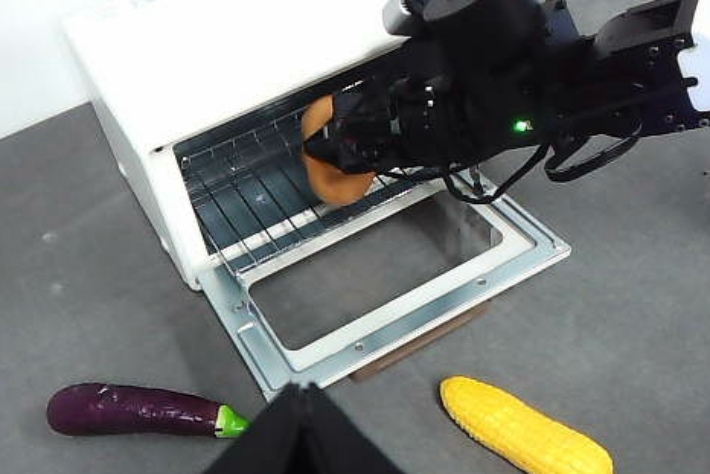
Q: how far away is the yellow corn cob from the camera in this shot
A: about 485 mm
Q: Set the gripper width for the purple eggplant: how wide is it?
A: about 35 mm
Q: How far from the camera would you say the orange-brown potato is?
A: about 602 mm
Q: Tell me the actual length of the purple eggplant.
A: about 153 mm
